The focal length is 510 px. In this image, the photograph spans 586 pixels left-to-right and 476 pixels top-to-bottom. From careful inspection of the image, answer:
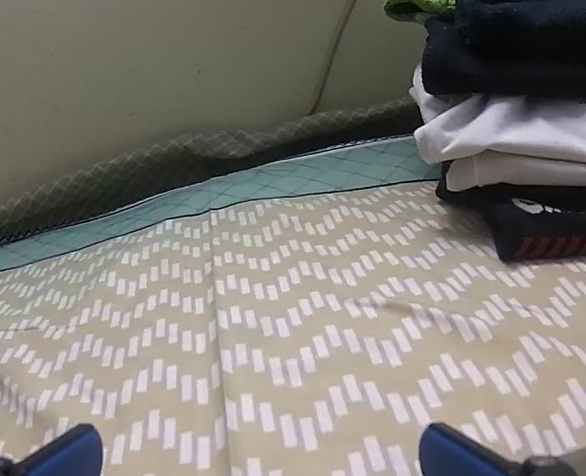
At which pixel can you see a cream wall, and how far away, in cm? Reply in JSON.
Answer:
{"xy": [51, 15], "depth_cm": 41.6}

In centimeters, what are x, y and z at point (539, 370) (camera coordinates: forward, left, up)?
(18.8, -10.3, -5.1)

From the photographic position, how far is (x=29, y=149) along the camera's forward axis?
452mm

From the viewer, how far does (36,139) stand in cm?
45.1

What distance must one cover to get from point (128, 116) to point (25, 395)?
32.5 cm

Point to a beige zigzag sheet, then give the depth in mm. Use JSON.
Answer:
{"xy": [229, 320], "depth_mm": 256}

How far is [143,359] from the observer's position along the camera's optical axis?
0.775 feet

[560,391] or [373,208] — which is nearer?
[560,391]

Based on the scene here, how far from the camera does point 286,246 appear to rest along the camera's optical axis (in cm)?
32.7

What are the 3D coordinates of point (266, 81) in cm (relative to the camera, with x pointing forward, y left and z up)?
(49.9, 2.5, 16.0)

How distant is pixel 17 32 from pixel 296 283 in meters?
0.373

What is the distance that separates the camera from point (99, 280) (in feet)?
1.071

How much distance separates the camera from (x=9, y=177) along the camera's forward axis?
453 millimetres

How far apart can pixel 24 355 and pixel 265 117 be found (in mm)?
343

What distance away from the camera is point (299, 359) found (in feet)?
0.721

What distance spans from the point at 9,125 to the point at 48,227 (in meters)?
0.112

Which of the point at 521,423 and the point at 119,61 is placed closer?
the point at 521,423

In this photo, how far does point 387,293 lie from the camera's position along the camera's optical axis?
10.22 inches

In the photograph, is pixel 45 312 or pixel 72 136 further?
pixel 72 136
